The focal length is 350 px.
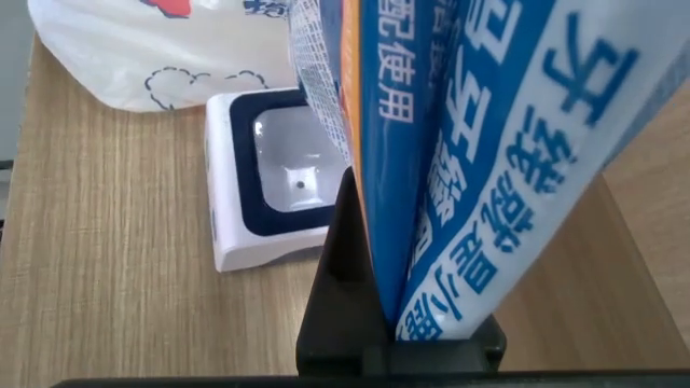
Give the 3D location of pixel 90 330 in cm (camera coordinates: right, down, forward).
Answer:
(-12.9, 6.9, 17.7)

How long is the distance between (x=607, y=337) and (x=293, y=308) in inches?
9.68

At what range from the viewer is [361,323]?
0.230 ft

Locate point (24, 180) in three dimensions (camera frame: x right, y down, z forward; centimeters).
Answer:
(-17.9, -0.8, 19.5)

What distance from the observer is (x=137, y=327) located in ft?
0.603

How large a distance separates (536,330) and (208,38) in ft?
0.964

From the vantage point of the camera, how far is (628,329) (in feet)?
0.926

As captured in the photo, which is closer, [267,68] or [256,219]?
[256,219]

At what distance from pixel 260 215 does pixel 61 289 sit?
113 mm

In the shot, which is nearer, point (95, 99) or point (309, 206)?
point (309, 206)

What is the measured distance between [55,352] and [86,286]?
1.27 inches

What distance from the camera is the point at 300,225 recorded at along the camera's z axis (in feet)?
0.568

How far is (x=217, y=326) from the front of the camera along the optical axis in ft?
0.639

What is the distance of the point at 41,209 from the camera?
191 millimetres

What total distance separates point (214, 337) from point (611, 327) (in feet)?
0.973

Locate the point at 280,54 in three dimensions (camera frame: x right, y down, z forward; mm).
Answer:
(-40, -87, 219)

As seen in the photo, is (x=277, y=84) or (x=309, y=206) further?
(x=277, y=84)

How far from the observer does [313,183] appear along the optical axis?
0.593 feet

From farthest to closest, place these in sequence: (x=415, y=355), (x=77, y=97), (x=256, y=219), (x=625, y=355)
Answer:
(x=625, y=355) > (x=77, y=97) > (x=256, y=219) > (x=415, y=355)

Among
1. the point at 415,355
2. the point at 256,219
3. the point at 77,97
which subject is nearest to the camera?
the point at 415,355

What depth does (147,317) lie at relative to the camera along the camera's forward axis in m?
0.187

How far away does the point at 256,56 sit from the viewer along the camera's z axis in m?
0.216
